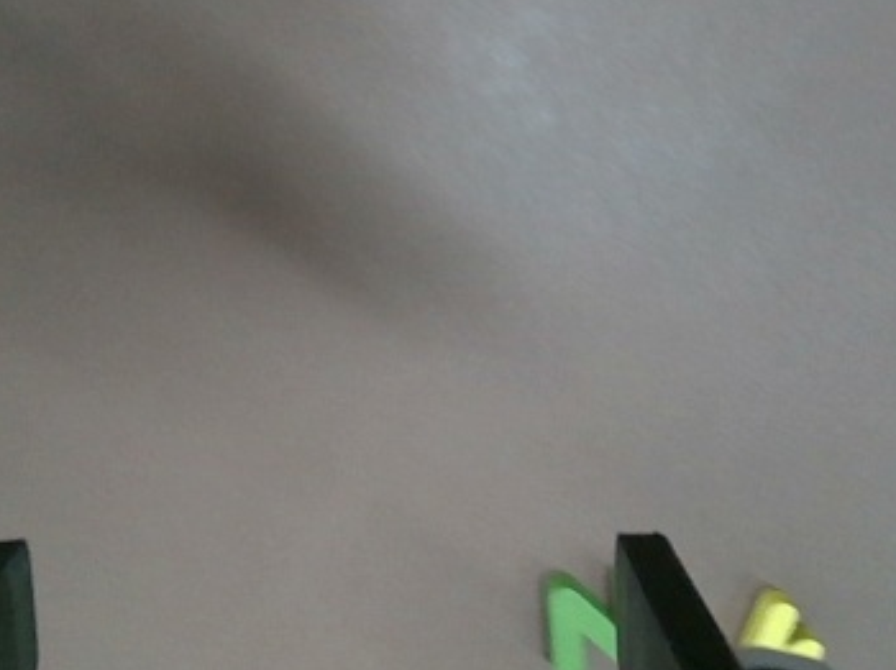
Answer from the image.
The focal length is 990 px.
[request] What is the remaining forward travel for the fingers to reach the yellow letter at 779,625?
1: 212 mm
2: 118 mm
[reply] 2
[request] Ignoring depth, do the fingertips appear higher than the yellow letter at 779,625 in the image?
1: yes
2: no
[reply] 1
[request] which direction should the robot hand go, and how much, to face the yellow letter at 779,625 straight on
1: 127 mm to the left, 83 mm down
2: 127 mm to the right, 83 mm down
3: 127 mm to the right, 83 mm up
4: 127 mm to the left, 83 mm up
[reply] 2
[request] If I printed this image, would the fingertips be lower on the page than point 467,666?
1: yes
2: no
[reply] 2
